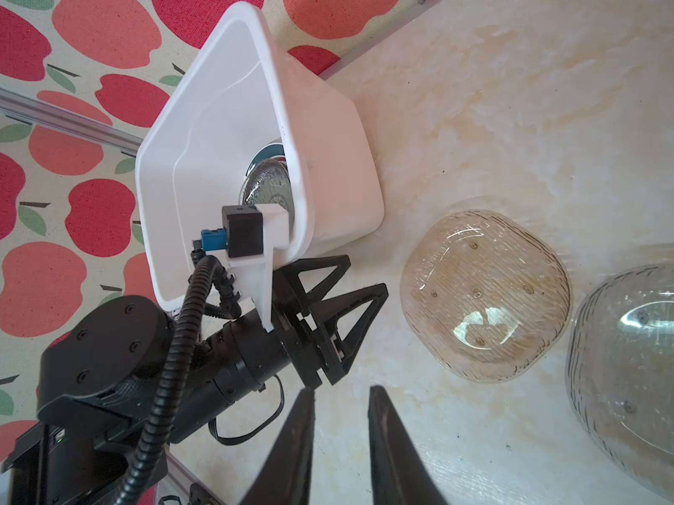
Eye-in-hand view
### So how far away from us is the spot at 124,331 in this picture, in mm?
It's about 172 mm away.

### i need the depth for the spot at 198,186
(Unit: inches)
Estimated at 18.0 in.

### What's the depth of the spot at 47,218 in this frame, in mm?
Maybe 639 mm.

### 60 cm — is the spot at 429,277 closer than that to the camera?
yep

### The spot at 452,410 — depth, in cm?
Somewhere near 29.8 cm.

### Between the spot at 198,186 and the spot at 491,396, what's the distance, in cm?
My estimate is 47.6 cm.

